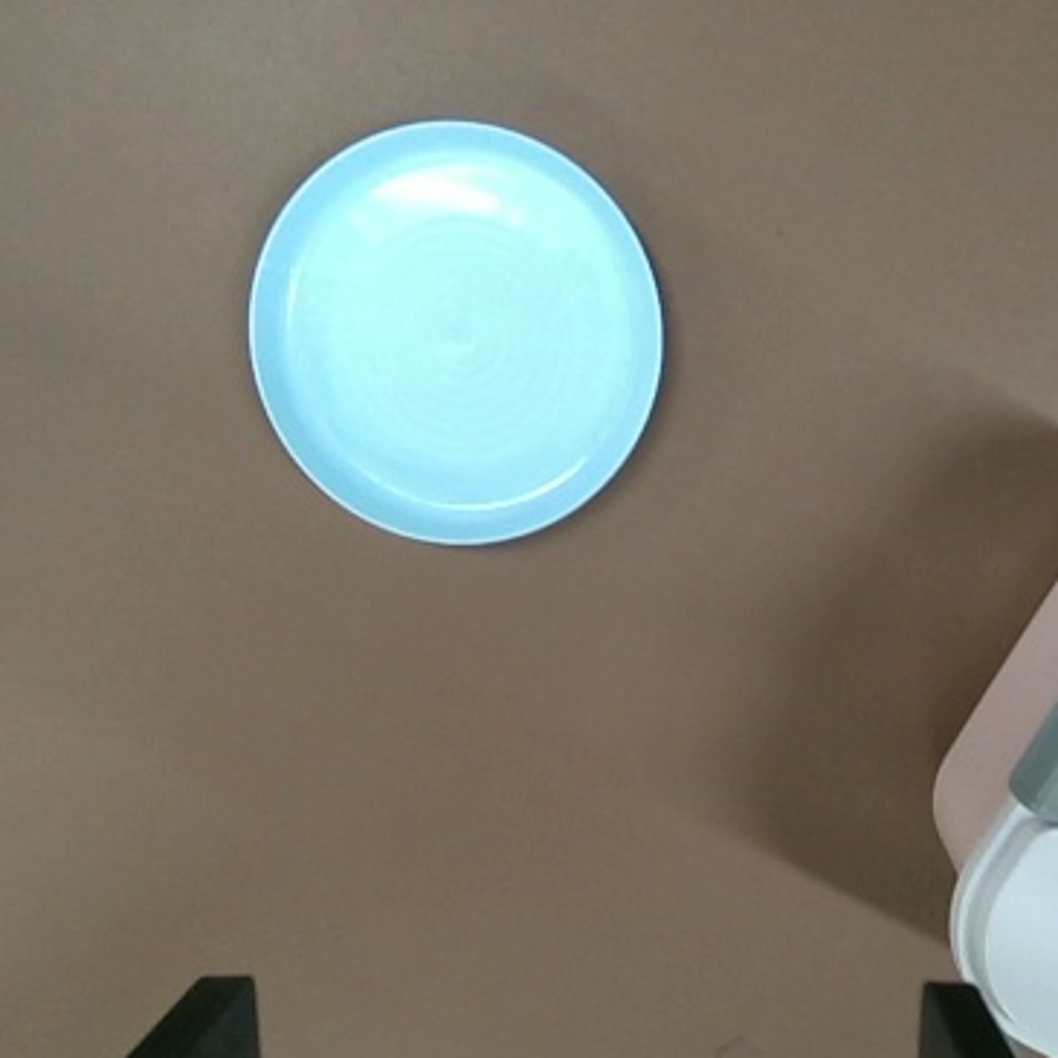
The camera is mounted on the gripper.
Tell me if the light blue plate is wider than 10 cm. Yep.
